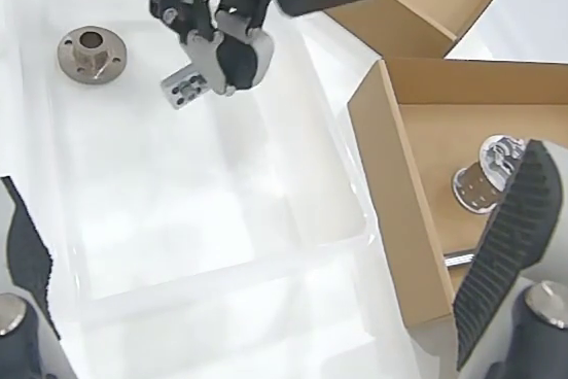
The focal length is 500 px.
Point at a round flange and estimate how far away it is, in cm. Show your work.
Pixel: (93, 59)
Endpoints: (56, 55), (127, 55)
Size in pixels = 127 - 56 = 71 px
Real size ~ 5.4 cm
Distance = focal length * real size / size in pixels = 500 * 5.4 / 71 = 38.0 cm
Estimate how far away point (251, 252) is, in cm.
36.1
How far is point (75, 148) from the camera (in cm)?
36.3
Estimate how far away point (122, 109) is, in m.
0.388
